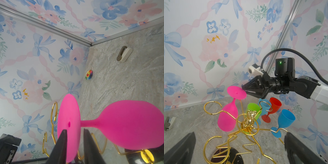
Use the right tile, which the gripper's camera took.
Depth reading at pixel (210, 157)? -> 40.6 centimeters.
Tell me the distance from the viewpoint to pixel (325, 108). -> 64.4 centimeters.
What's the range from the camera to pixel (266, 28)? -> 69.1 centimeters.
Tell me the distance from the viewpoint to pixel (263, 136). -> 59.0 centimeters.
